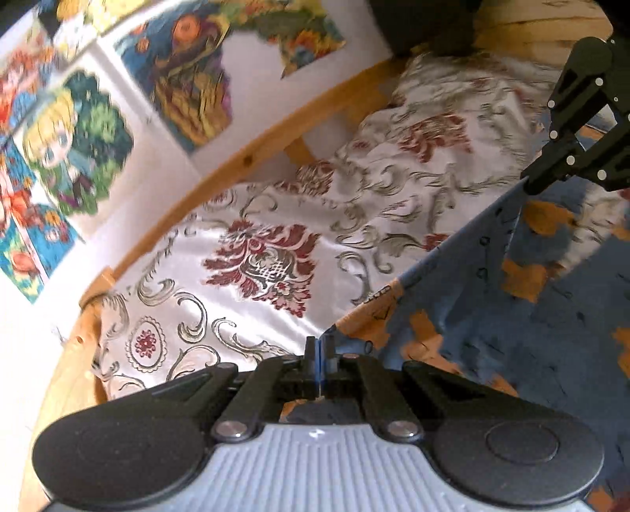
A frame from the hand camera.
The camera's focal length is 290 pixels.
[request] What's the camera's distance to point x=408, y=56?
[reply] Its depth is about 57.0 cm.
[request] How distant is point x=158, y=110 from point x=218, y=69?
[reply] approx 16.6 cm
[request] What's the distance to point x=323, y=89 from the camera position?
[reply] Around 64.5 cm.
[request] How far into the scene is point x=218, y=69, counting from the camera?
[reply] It's 52.3 cm away.
